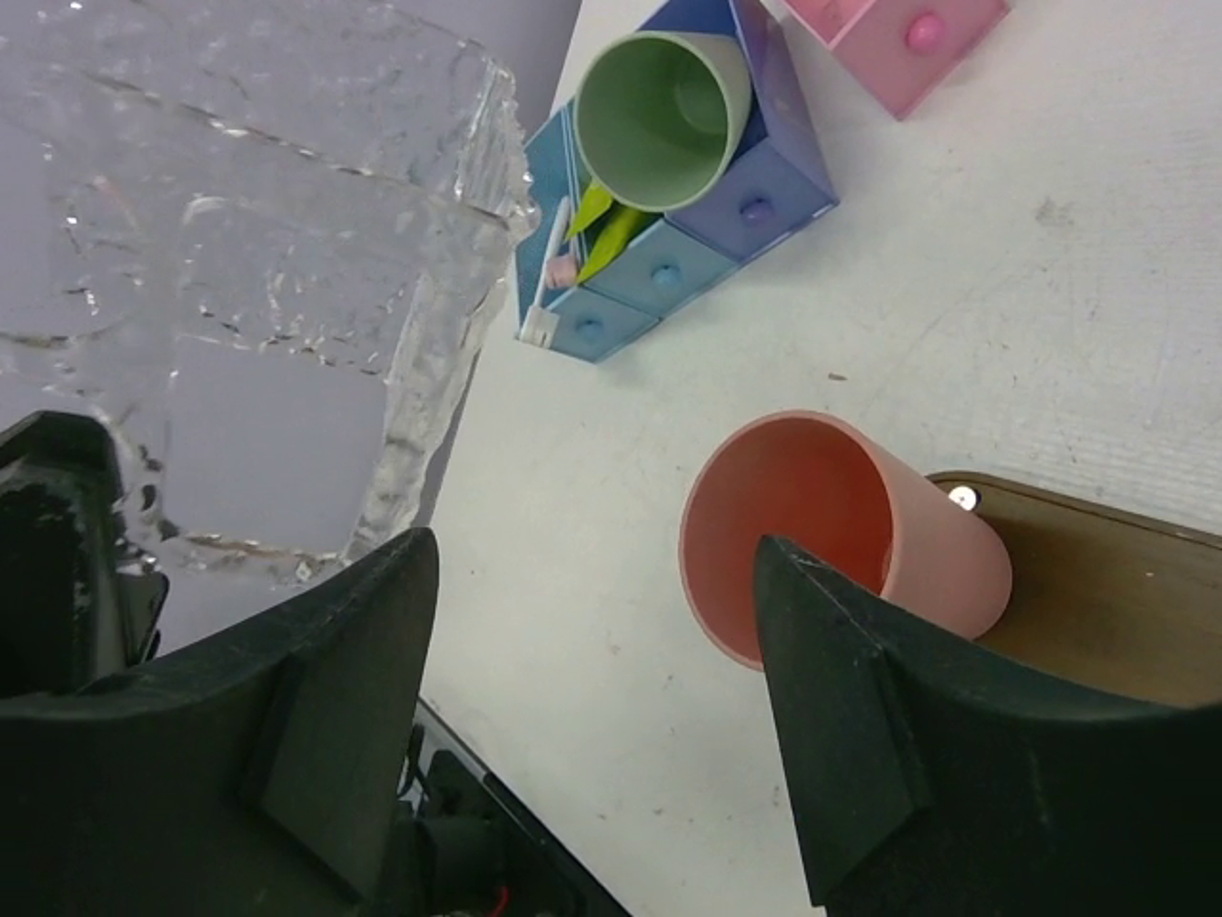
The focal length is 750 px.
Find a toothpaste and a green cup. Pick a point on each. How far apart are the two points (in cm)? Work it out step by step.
Toothpaste: at (613, 249), depth ≈ 46.9 cm
Green cup: at (663, 115), depth ≈ 42.3 cm
Difference in the image plane ≈ 6.9 cm
Depth difference = 46.9 − 42.3 = 4.6 cm
Total distance = √(difference in the image plane² + depth difference²) = √(6.9² + 4.6²) = 8.3 cm
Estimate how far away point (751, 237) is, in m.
0.47
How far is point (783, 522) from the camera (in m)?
0.31
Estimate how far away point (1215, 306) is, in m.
0.30
